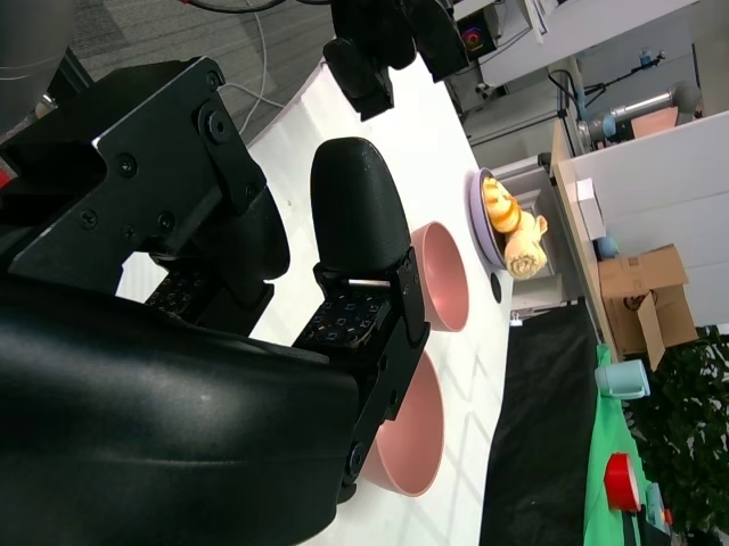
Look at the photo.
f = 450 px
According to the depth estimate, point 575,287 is 1.86m from the camera.
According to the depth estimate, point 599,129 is 2.12m from the camera.
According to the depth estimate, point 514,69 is 2.43m from the camera.
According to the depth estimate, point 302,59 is 1.61m from the camera.
